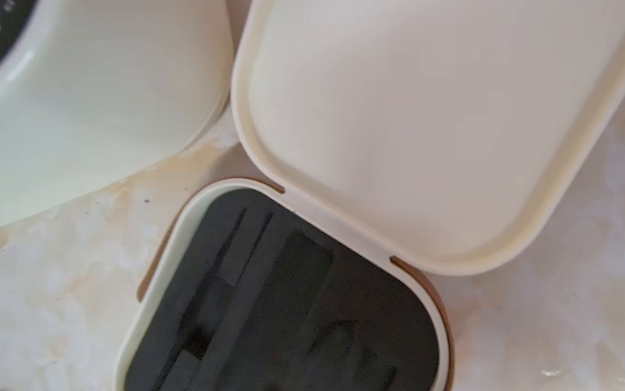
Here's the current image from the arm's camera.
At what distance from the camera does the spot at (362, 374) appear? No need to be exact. about 0.12 metres
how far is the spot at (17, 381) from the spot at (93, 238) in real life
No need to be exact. about 0.08 metres
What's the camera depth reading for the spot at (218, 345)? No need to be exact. about 0.14 metres
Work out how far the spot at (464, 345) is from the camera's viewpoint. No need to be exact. about 0.12 metres
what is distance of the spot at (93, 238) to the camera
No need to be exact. about 0.18 metres
